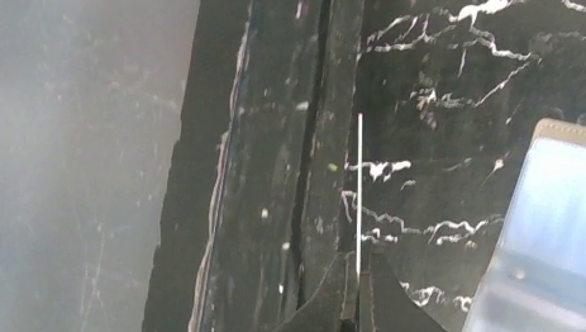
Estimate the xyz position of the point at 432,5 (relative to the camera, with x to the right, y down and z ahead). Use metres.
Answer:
(0.087, -0.100, 0.338)

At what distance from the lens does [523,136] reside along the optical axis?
0.921 feet

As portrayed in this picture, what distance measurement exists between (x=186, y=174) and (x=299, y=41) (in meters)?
0.129

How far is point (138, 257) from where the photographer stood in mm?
430

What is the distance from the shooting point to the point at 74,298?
462mm

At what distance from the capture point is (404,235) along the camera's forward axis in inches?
12.04

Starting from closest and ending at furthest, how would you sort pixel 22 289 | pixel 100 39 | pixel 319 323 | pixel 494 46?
pixel 319 323
pixel 494 46
pixel 22 289
pixel 100 39

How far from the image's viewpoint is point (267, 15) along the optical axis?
0.424 m

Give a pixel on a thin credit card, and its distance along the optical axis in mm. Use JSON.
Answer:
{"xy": [358, 183], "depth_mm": 333}

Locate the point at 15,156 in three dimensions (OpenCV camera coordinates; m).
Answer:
(-0.268, -0.008, 0.577)

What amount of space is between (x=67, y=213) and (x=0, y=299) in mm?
107

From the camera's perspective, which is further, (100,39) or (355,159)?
(100,39)

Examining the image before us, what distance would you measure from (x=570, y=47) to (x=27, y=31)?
0.565 m

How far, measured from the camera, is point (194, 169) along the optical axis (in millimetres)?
421

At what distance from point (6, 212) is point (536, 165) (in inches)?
19.37

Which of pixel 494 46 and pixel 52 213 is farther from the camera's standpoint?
pixel 52 213

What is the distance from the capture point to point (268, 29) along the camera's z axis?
419 millimetres

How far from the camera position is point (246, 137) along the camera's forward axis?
40.2 centimetres
